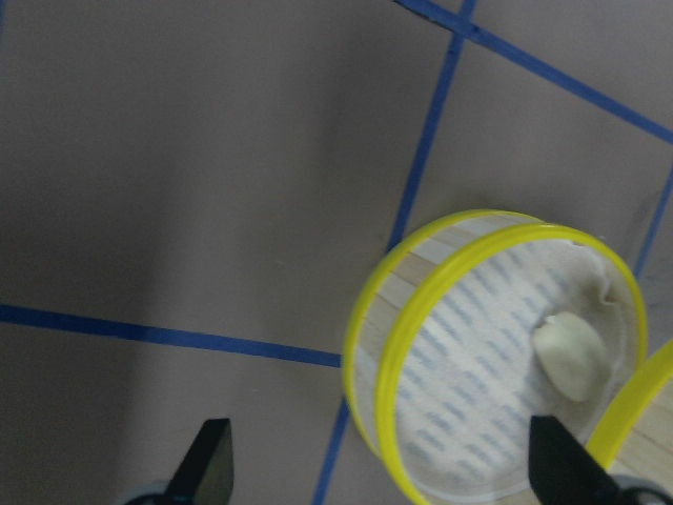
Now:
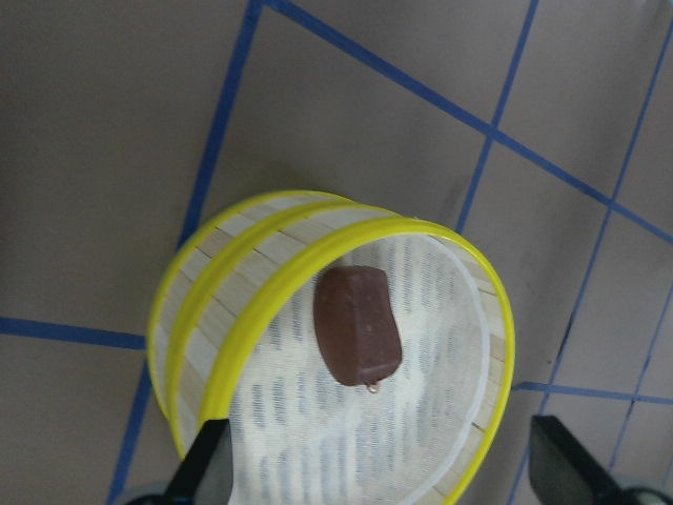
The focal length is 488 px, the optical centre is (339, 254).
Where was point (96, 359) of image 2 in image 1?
[307, 375]
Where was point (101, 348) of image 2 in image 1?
[312, 366]
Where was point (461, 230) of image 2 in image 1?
[648, 248]
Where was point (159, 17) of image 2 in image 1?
[373, 60]
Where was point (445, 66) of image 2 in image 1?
[638, 79]
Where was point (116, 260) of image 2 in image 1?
[328, 286]
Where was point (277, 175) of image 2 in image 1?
[469, 201]
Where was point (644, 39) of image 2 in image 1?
out of view
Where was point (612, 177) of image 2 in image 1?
out of view
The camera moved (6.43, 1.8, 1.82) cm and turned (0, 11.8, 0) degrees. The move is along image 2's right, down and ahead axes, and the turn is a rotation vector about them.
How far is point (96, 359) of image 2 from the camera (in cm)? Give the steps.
In image 1: (307, 375)
Lens distortion: small
Corrected for the turn = (307, 375) rotated by (0, -11.8, 0) degrees = (203, 379)
Disparity in x = 203 - 96 = 107 px
Pixels from centre = 203 - 339 = -136 px
Depth = (focal length * move right - pixels from centre * move ahead) / disparity = (488 * 6.43 - (-136) * 1.82) / 107 = (3137.84 - (-247.52)) / 107 = 3385.36 / 107 = 31.6 cm
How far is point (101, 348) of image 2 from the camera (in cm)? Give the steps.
In image 1: (312, 366)
Lens distortion: small
Corrected for the turn = (312, 366) rotated by (0, -11.8, 0) degrees = (209, 370)
Disparity in x = 209 - 101 = 108 px
Pixels from centre = 209 - 339 = -130 px
Depth = (focal length * move right - pixels from centre * move ahead) / disparity = (488 * 6.43 - (-130) * 1.82) / 108 = (3137.84 - (-236.6)) / 108 = 3374.44 / 108 = 31.2 cm
